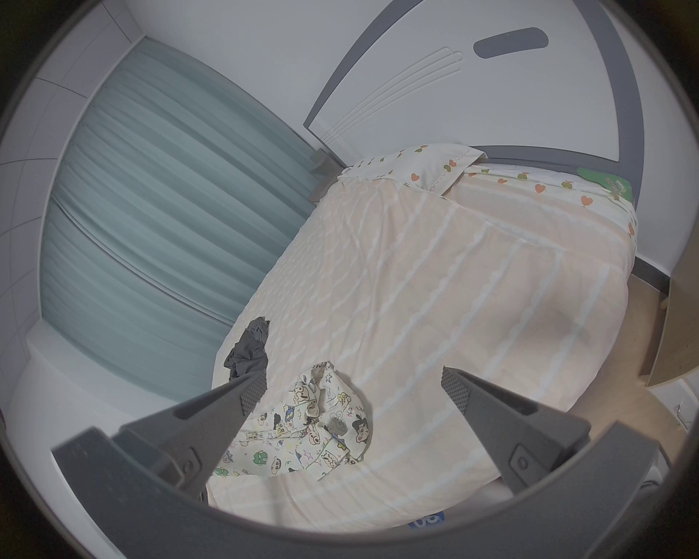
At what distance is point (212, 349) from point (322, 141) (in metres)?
2.172

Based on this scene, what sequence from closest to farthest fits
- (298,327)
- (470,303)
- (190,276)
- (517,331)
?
(517,331) < (470,303) < (298,327) < (190,276)

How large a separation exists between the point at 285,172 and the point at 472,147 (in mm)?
1419

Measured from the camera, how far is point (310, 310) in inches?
24.88

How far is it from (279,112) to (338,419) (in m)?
1.784

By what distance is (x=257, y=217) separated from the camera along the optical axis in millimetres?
1431

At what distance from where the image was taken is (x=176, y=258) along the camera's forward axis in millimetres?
1238

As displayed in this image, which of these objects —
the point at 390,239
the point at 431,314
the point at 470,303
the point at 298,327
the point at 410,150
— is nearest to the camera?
the point at 470,303

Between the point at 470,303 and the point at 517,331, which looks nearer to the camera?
the point at 517,331

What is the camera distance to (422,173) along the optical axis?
17.26 inches

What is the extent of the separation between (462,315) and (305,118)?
1387 mm

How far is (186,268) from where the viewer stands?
1.309 metres

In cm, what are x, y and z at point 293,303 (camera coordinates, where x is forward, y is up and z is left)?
(76.7, -9.8, 23.2)

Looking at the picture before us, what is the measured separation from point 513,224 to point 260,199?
5.296 feet

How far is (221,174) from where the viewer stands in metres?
1.170

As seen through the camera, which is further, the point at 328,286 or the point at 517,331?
the point at 328,286

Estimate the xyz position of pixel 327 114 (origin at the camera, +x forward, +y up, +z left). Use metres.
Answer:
(0.770, 0.847, 0.113)

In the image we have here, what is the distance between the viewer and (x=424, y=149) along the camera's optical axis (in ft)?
1.464

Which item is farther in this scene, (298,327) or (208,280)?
(208,280)

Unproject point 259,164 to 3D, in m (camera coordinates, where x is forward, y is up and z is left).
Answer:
(1.274, 0.922, 0.718)

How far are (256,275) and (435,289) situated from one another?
1.624 m

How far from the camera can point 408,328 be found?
344 mm

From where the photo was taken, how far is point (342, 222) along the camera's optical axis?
25.77 inches
